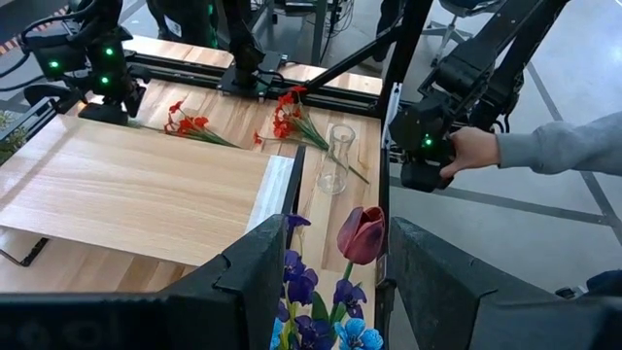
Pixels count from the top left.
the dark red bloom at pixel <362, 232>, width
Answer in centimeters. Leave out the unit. 3.2
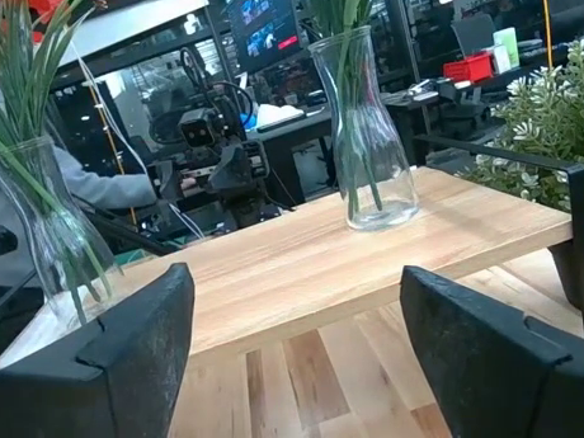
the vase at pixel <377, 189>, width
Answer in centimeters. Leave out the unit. 4.6
